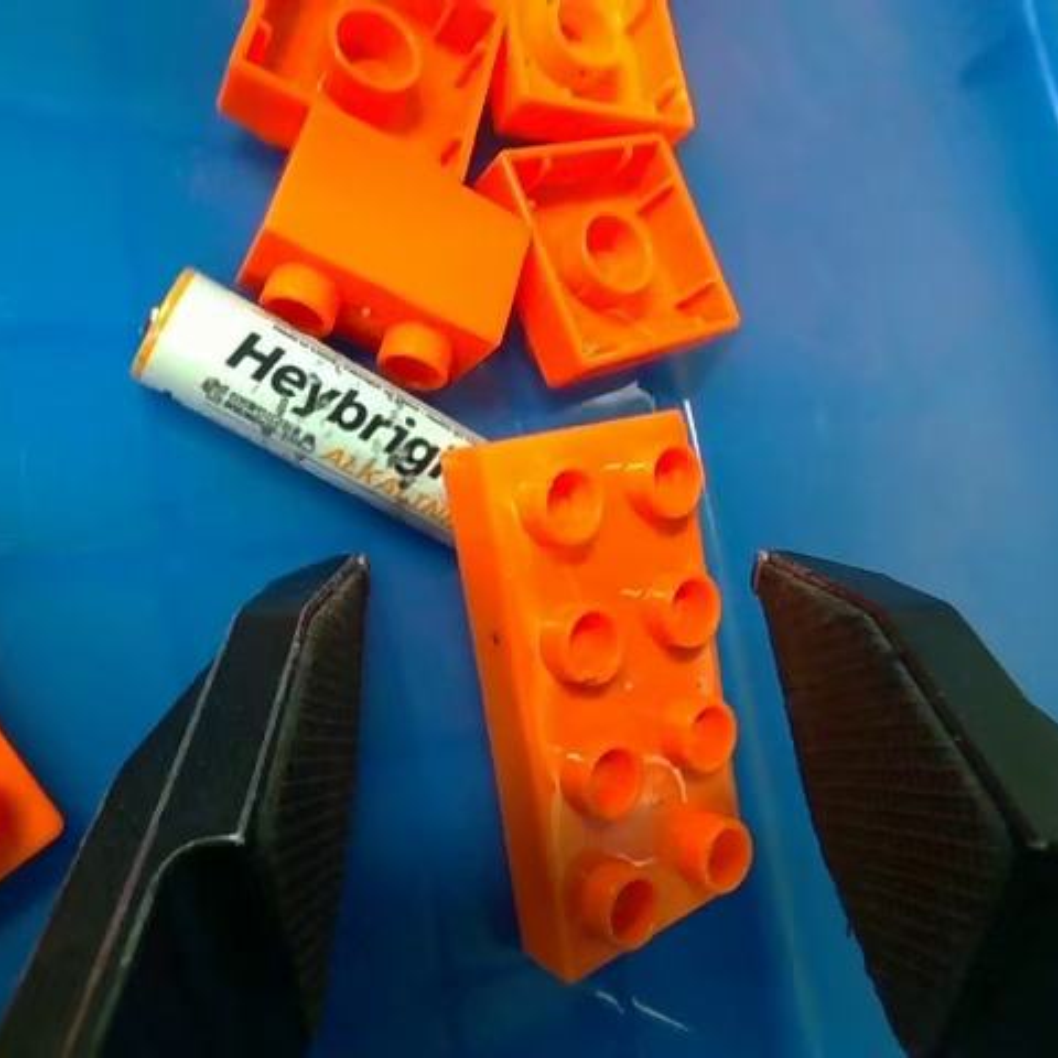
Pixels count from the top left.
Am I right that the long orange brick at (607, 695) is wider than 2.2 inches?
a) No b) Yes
a)
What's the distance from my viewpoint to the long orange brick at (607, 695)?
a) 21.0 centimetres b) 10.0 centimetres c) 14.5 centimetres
b)
